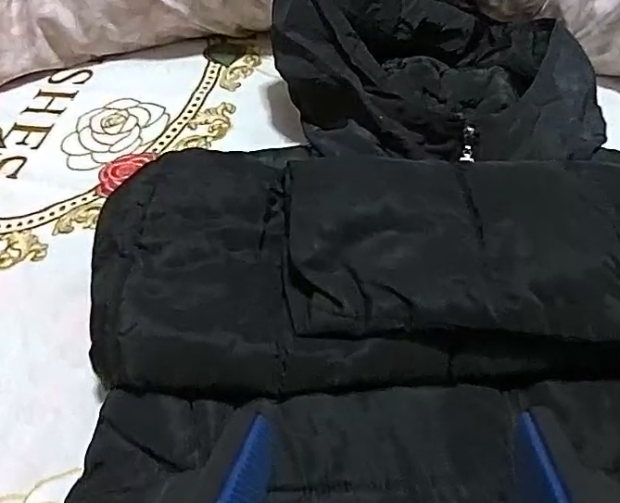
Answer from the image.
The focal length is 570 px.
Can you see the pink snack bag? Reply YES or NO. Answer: NO.
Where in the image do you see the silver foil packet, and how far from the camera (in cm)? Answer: Can't see any silver foil packet.
Could you estimate how far the black hooded puffer jacket @ column 454, row 286 is from the camera? Answer: 29.4cm.
